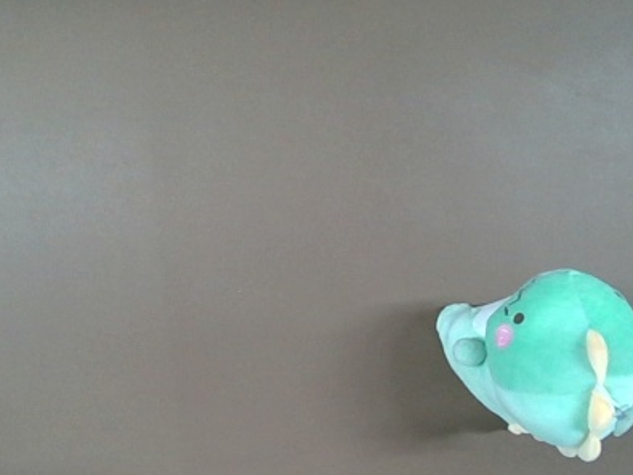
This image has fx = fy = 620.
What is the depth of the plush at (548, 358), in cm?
43.1
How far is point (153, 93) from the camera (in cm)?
55.6
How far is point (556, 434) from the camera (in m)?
0.425
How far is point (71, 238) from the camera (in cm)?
57.5
